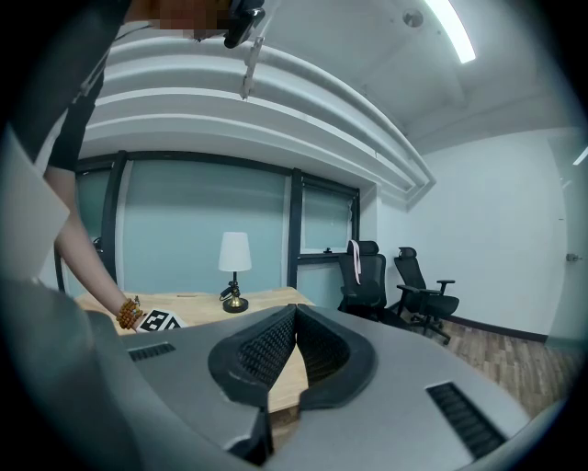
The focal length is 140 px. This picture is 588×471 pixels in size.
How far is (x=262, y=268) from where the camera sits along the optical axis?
126.2 centimetres

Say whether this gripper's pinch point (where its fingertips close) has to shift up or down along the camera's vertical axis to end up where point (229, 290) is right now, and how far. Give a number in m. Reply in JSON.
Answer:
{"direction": "down", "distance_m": 0.212}

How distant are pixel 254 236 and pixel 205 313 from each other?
770 mm

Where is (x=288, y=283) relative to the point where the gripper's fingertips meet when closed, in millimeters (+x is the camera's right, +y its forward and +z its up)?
(-70, 1212, -410)

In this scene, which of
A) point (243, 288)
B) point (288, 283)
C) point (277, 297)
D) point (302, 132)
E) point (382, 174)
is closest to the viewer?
point (277, 297)

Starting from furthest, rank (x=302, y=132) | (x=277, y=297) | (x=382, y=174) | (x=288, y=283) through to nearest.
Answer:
(x=382, y=174) → (x=288, y=283) → (x=302, y=132) → (x=277, y=297)

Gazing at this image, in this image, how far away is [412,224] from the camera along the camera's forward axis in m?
1.810

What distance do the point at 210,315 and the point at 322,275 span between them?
123.7 centimetres

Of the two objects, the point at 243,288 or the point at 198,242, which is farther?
the point at 243,288

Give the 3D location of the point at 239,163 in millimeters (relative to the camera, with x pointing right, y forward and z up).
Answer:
(-498, 1089, 648)

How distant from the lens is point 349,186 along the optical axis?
161.3 centimetres

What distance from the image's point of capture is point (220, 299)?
2.310 feet

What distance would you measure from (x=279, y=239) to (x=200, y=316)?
3.062 feet

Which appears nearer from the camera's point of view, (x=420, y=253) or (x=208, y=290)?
(x=208, y=290)

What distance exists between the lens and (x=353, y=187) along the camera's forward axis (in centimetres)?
163.6

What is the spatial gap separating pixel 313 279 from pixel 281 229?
0.665m

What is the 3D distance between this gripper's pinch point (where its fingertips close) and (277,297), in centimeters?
79.2

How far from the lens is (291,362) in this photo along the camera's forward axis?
13.37 inches

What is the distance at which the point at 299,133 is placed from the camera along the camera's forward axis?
100.3cm

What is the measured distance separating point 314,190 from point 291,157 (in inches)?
19.06

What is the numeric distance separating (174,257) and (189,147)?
35.21 inches

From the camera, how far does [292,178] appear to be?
4.258ft

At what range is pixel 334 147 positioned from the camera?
1158 millimetres

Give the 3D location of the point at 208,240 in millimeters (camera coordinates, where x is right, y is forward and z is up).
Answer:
(-733, 1046, -32)

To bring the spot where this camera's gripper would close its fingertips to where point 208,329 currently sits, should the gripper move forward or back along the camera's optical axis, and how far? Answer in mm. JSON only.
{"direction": "back", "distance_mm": 42}

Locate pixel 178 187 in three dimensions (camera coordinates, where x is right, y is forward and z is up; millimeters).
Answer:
(-973, 913, 411)

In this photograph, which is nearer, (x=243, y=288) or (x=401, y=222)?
(x=243, y=288)
